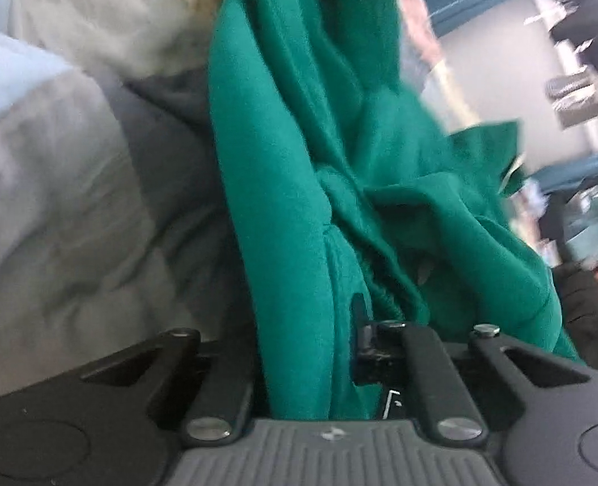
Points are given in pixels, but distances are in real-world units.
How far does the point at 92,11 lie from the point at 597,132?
2.76 metres

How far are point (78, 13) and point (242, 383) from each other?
23.4cm

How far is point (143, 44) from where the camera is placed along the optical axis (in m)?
0.23

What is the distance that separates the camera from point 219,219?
0.823ft

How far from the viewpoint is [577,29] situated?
1168 mm

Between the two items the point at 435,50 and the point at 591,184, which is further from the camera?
the point at 591,184

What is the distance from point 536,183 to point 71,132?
2713mm

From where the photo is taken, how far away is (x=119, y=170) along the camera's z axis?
19.6 cm

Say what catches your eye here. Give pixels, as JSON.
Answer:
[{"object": "green hoodie", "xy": [336, 143]}]

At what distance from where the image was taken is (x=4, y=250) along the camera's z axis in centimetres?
14.3

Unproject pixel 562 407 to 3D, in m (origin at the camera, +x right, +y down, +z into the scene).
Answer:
(0.044, 0.030, 0.059)

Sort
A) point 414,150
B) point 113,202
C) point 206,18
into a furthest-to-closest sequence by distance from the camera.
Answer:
1. point 414,150
2. point 206,18
3. point 113,202

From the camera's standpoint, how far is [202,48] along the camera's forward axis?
11.26 inches

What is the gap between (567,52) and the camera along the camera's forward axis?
1872 mm

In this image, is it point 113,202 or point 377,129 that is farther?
point 377,129

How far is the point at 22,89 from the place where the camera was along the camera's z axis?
0.14m

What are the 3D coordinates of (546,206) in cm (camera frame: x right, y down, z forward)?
(145.8, -19.1, 221.3)

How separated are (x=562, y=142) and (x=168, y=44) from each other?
267.5cm
